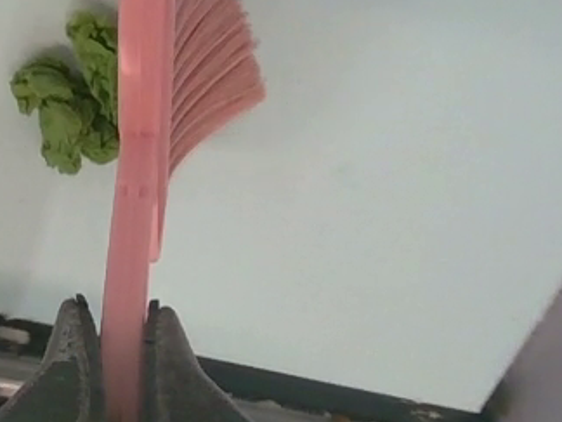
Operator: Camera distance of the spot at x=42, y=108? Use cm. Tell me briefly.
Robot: From the lens, the spot at x=42, y=108 is about 25.6 centimeters away.
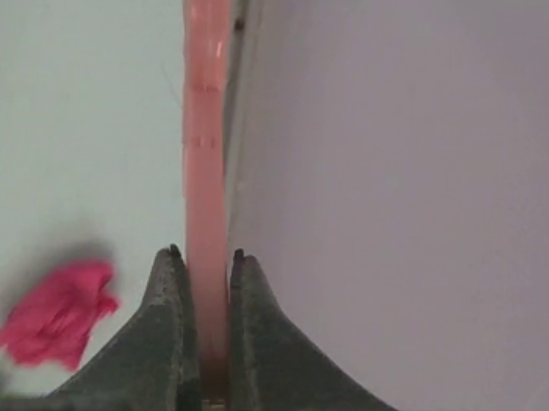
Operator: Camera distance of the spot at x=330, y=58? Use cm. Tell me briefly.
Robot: From the lens, the spot at x=330, y=58 is about 38.3 centimeters away.
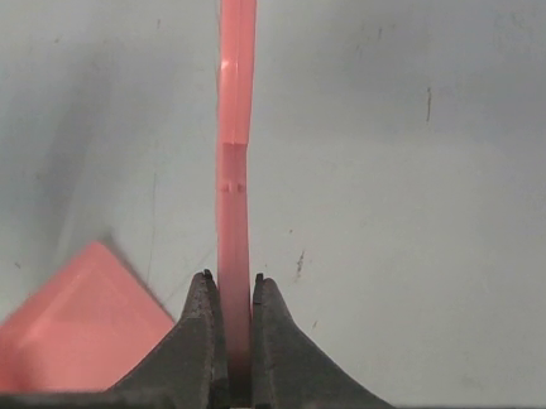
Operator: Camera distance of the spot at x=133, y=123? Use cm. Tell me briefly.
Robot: From the lens, the spot at x=133, y=123 is about 44.3 centimeters away.
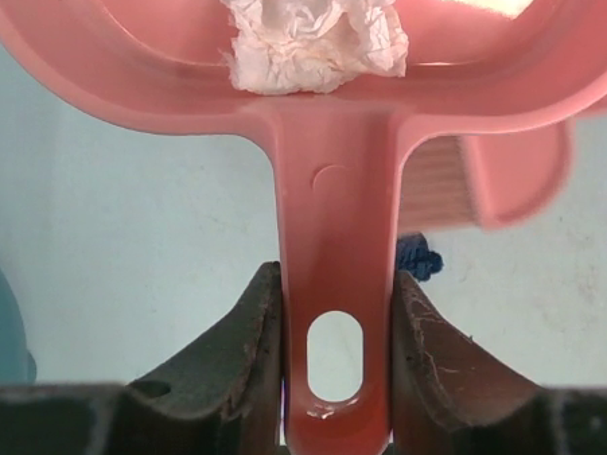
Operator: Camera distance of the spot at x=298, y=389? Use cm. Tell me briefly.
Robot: From the lens, the spot at x=298, y=389 is about 13.2 centimeters away.
